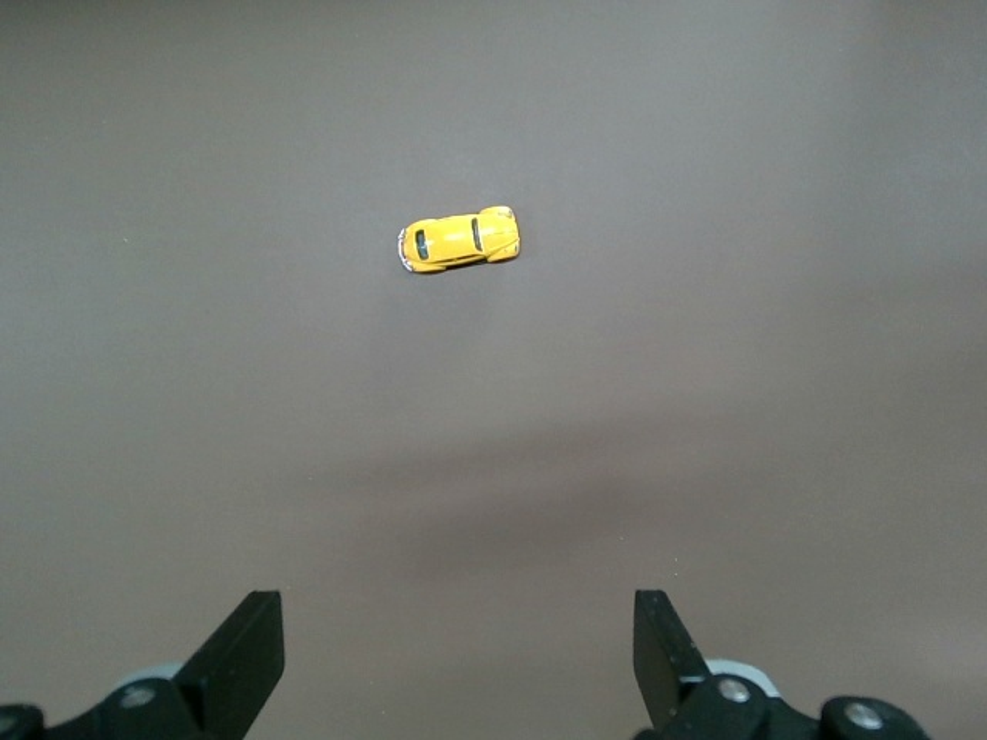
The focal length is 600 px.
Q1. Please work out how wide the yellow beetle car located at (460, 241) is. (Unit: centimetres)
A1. 4.3 centimeters

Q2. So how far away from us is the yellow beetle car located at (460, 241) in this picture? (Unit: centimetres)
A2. 52.6 centimeters

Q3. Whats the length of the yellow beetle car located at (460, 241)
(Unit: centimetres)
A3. 11.0 centimeters

